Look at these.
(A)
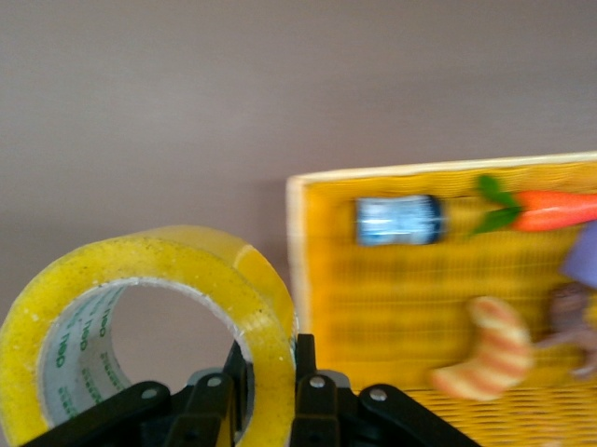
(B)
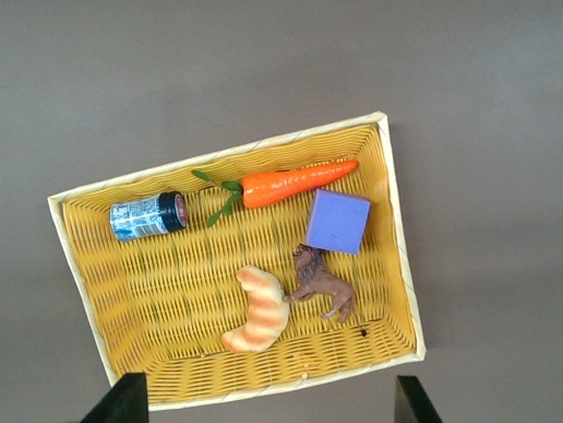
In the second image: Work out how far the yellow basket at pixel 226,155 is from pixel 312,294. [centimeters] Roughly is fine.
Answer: distance from the yellow basket at pixel 226,155 to pixel 312,294 is roughly 20 cm
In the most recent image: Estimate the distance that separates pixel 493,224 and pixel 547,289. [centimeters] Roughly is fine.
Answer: Between pixel 493,224 and pixel 547,289, the distance is 11 cm.
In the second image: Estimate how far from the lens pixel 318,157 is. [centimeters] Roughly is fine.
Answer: The estimated depth of pixel 318,157 from the camera is 51 cm.
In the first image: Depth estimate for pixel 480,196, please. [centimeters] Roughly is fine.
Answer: The camera sees pixel 480,196 at a depth of 36 cm.
